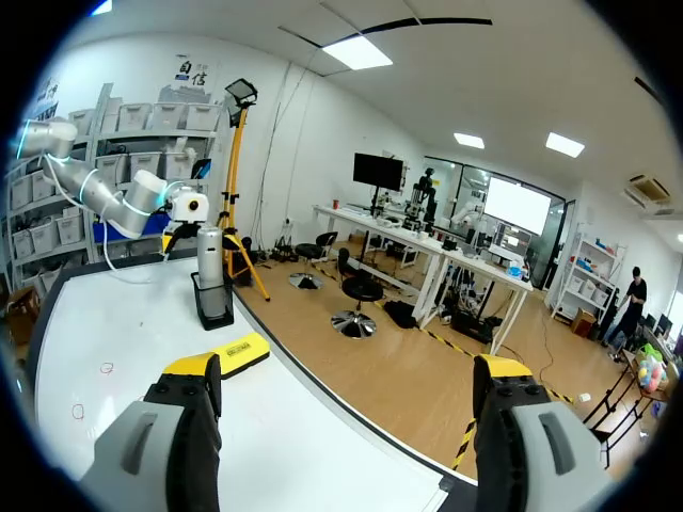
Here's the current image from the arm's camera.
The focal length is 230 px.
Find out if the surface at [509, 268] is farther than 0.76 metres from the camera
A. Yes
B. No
A. Yes
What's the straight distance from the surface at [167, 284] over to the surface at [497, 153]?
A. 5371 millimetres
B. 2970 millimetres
A. 5371 millimetres
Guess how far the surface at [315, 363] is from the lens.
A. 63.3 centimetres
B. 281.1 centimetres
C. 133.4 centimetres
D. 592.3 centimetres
C. 133.4 centimetres
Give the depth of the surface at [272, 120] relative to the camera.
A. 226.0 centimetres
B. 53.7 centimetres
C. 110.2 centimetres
A. 226.0 centimetres
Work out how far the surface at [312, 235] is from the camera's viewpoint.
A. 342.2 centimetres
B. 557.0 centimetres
A. 342.2 centimetres
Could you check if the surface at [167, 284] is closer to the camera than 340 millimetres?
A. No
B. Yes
A. No
